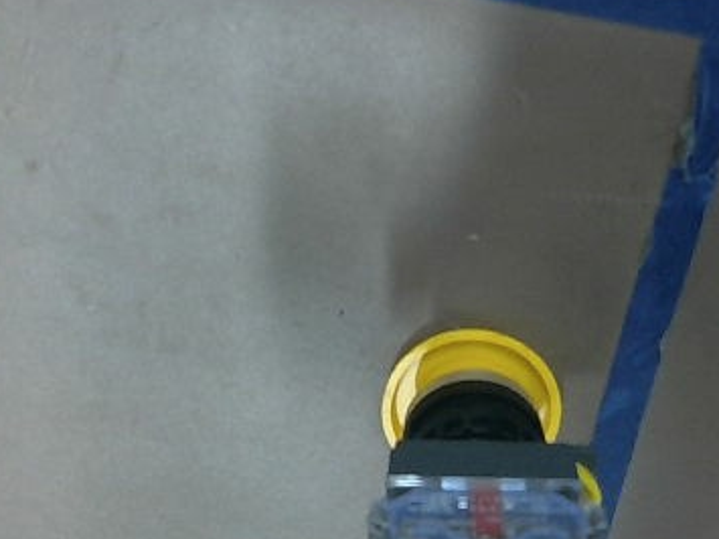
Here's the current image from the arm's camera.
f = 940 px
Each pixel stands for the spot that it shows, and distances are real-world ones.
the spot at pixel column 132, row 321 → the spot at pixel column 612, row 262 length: 10.4 cm
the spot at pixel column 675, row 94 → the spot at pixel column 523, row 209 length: 3.7 cm
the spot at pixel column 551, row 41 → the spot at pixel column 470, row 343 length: 6.4 cm
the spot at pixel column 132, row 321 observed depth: 20.6 cm
